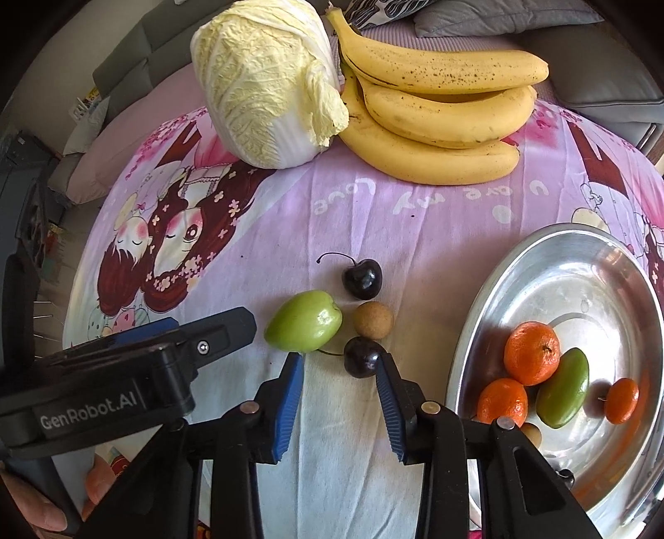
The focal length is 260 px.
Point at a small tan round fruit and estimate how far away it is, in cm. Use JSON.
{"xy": [373, 321], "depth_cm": 15.9}
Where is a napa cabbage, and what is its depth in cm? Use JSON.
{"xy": [265, 83], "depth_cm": 11.6}
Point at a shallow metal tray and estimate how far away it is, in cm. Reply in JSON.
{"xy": [552, 265], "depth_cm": 14.2}
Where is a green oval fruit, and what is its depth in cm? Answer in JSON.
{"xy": [303, 326], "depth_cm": 15.8}
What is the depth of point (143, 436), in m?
0.196
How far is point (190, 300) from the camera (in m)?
0.219
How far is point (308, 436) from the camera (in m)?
0.162
